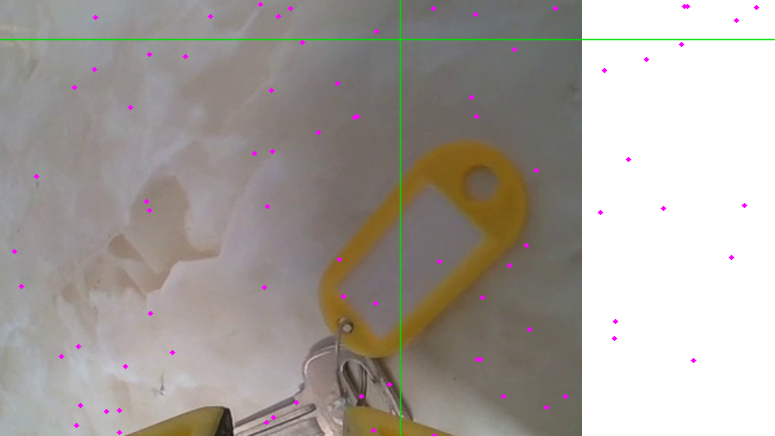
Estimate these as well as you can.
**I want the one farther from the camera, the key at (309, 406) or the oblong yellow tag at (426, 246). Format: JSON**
{"answer": "key"}

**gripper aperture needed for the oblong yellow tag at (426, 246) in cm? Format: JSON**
{"answer_cm": 2.2}

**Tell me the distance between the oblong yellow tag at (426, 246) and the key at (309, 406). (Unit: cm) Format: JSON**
{"answer_cm": 4.9}

